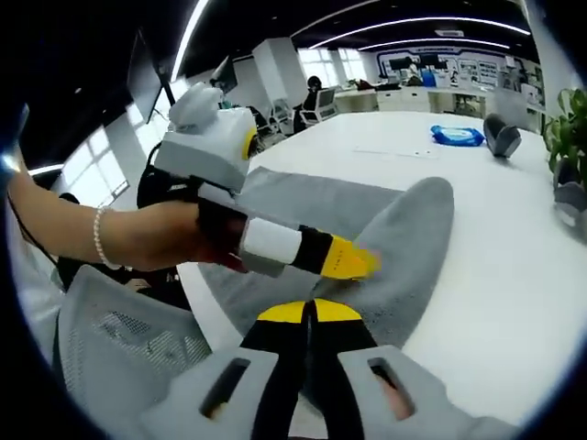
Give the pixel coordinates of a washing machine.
Not visible

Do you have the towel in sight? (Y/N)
Y

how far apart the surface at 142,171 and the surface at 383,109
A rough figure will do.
5.0 m

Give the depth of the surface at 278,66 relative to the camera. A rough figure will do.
3.5 m

